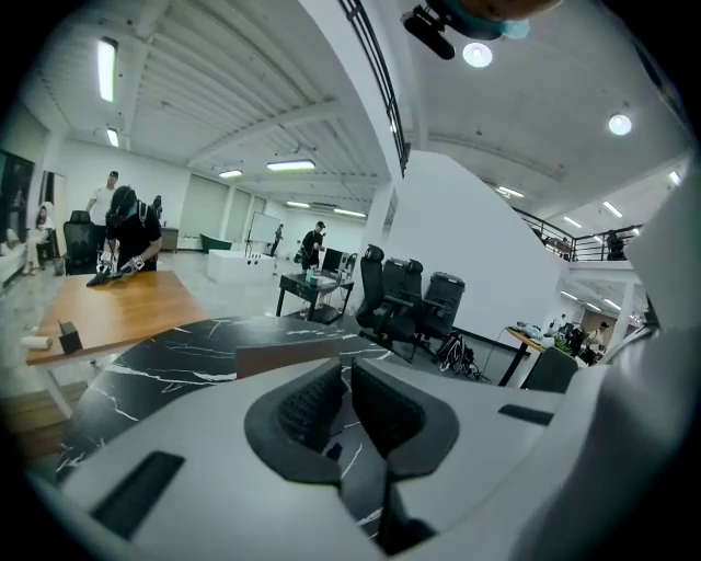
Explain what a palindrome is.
A palindrome is a word or phrase that reads the same forwards and backwards.

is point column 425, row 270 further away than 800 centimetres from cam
no

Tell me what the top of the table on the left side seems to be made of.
The tabletop on the left seems to be made of wood.

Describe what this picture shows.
A fisheye view past a gripper's black jaws shows a large, bright white workspace with tables, office chairs and several people.

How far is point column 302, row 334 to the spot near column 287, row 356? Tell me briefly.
I get 32 centimetres.

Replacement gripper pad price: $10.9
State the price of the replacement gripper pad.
$10.9

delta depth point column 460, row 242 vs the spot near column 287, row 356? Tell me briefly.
It's 281 centimetres farther away.

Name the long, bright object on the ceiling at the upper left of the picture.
A fluorescent light

